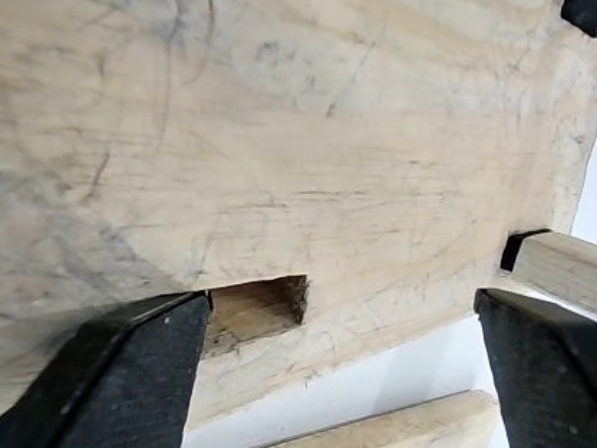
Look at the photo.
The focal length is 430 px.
more distant: the spot at (488, 193) or the spot at (461, 40): the spot at (488, 193)
measured distance the spot at (421, 30) to the spot at (316, 342): 8.3 cm
the spot at (20, 79)/the spot at (276, 200) closer to camera: the spot at (20, 79)
the spot at (316, 342) distance from lens: 11.5 cm
range to the spot at (421, 30): 10.9 cm
the spot at (452, 114) distance to camera: 12.3 cm
